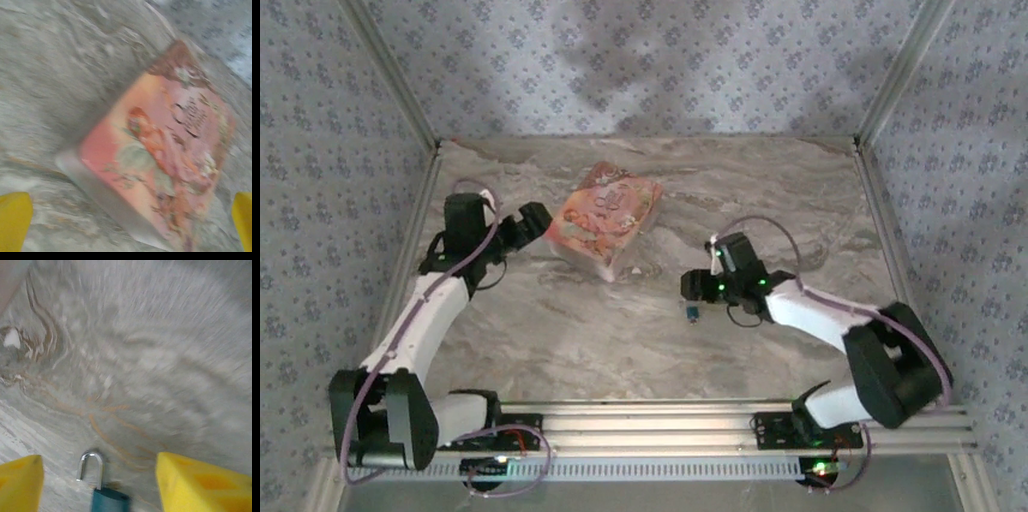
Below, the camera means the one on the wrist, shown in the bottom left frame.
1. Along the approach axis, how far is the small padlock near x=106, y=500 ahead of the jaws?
1.6 cm.
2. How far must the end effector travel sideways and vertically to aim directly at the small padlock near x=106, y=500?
0.4 cm right, then 5.0 cm down.
